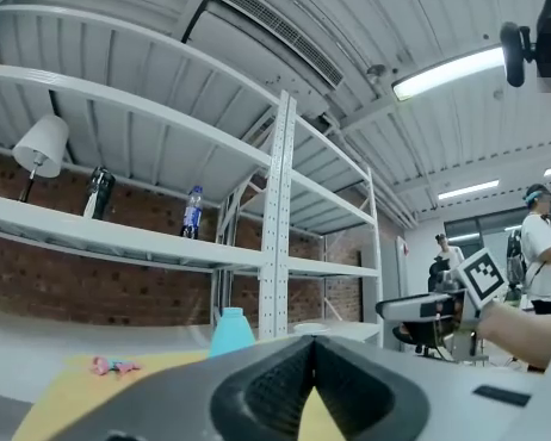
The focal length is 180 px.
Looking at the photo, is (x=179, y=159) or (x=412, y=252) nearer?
(x=179, y=159)

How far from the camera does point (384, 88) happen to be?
150.9 cm

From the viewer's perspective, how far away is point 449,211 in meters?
3.33

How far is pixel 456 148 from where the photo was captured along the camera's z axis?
183.6 cm

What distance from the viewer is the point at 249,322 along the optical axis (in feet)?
3.86

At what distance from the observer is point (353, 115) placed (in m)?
1.86

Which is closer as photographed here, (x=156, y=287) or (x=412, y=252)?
(x=156, y=287)

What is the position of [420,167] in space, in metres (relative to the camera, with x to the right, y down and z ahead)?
(2.388, -1.006, 2.433)

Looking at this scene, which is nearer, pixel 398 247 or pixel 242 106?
pixel 242 106

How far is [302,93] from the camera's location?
1493 mm

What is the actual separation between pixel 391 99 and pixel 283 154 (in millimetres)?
1636

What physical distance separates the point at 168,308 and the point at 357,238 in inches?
90.72

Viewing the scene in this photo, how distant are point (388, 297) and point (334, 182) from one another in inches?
58.04

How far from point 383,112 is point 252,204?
1.70 meters

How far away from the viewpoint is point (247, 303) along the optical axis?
3.987 feet

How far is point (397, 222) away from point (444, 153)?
219.1 cm

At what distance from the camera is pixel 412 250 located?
385.2 cm

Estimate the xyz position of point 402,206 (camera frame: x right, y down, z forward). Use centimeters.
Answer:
(245.6, -34.4, 299.7)

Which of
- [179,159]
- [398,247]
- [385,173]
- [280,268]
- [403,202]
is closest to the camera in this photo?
[280,268]

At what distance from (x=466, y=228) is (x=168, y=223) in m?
5.69

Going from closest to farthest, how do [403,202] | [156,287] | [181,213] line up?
[156,287] → [181,213] → [403,202]

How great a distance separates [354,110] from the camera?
186.3 cm

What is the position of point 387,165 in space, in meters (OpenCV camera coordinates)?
(1.786, -0.982, 2.593)
